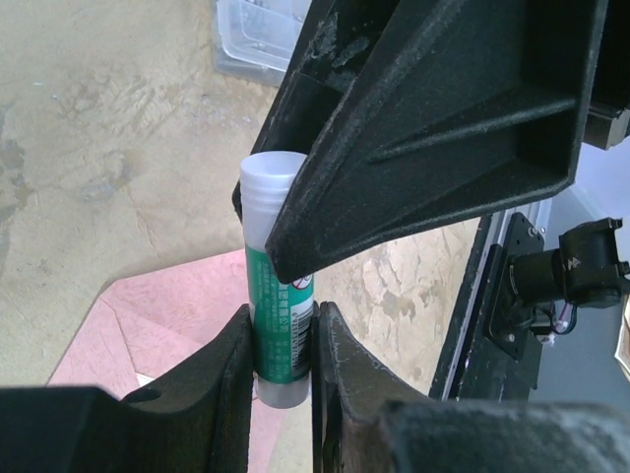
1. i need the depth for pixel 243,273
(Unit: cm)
32 centimetres from the camera.
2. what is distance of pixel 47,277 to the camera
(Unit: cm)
Its depth is about 27 centimetres.
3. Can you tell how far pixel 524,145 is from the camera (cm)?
About 11 centimetres.
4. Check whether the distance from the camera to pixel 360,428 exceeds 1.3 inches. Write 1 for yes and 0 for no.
1
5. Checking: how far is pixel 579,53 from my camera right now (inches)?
Approximately 3 inches.
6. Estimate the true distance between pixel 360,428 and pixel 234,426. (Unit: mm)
That's roughly 59 millimetres.
